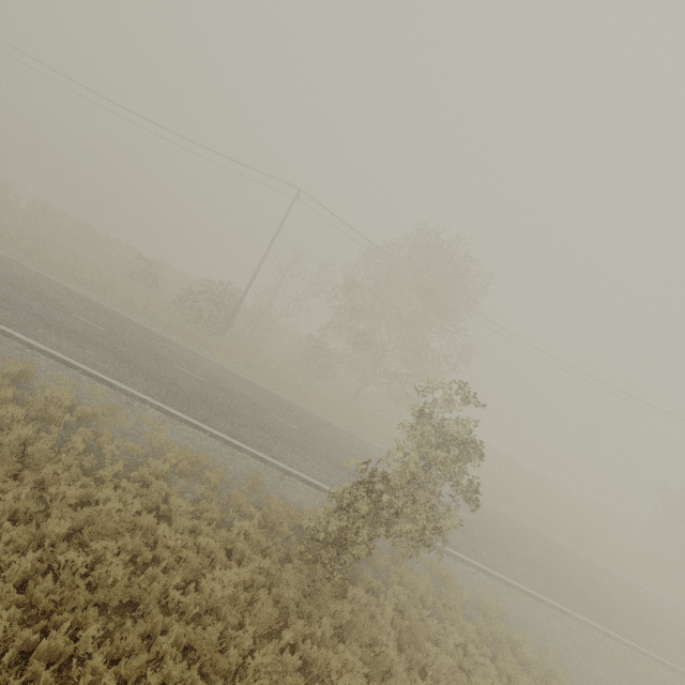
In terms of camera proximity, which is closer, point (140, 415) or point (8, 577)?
point (8, 577)

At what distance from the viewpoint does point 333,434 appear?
18359 mm

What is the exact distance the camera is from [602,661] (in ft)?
39.8

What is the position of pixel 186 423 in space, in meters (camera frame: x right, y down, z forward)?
(-5.66, 2.94, 12.45)

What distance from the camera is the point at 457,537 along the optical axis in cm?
1472

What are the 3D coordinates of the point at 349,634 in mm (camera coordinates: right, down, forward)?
(162, 6776, 7957)

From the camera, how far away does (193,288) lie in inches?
995

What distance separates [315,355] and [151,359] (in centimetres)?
1497

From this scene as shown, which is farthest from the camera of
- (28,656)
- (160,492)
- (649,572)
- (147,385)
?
(649,572)

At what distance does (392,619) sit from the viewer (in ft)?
30.1

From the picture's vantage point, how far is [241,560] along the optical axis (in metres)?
8.51

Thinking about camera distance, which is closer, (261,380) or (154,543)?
(154,543)

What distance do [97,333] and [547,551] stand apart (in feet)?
81.8

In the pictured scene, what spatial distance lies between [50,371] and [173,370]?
461 centimetres

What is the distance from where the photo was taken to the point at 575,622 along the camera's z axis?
13.6 m

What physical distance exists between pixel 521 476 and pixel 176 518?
109ft

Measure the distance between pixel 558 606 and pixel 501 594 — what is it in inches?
131

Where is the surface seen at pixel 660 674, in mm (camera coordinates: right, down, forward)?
(12166, 12697, 13086)

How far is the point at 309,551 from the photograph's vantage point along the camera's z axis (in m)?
9.81

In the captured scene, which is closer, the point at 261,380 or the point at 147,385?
the point at 147,385

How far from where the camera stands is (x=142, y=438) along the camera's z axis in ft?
34.7

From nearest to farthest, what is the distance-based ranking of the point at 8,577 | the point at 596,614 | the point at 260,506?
the point at 8,577 < the point at 260,506 < the point at 596,614
